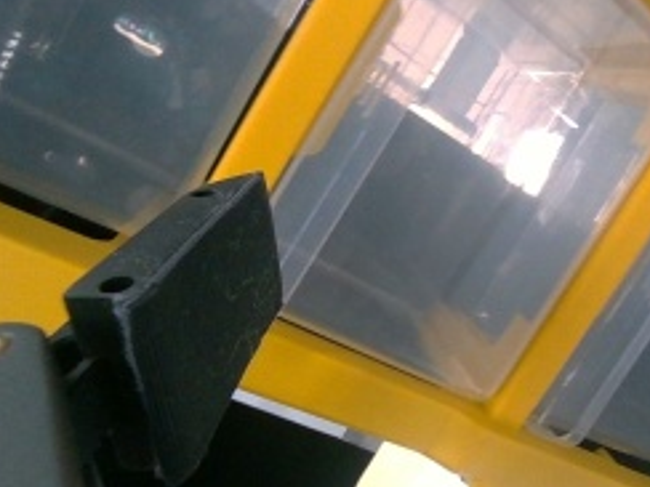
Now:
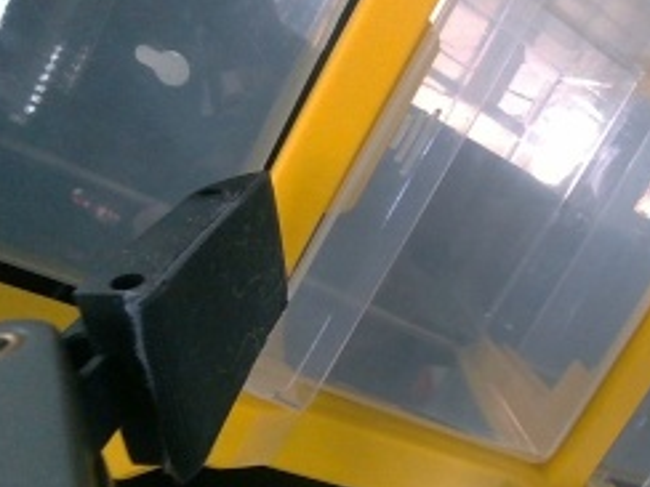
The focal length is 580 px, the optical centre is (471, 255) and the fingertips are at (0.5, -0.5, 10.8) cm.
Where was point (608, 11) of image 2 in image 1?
[563, 10]
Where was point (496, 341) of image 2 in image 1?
[445, 301]
